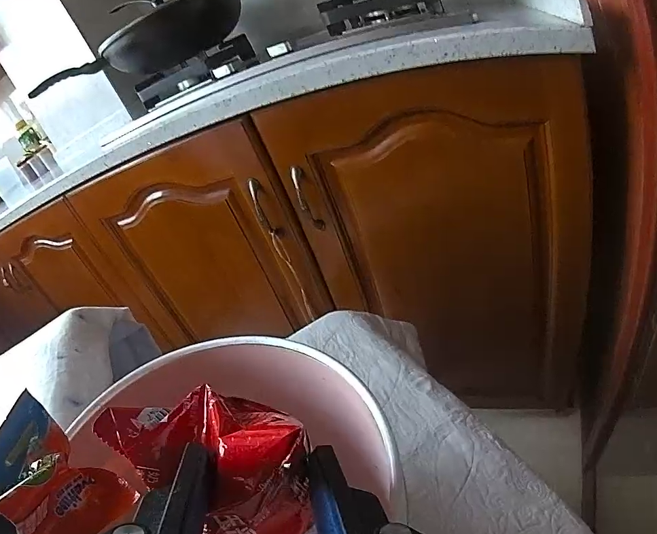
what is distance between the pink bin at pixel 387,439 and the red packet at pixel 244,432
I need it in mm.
Roughly 75 millimetres in a straight line.

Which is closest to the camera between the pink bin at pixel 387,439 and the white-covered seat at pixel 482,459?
Pretty sure it's the pink bin.

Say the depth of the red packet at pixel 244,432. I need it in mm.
About 105 millimetres.

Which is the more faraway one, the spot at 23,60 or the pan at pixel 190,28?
The spot at 23,60 is deeper.

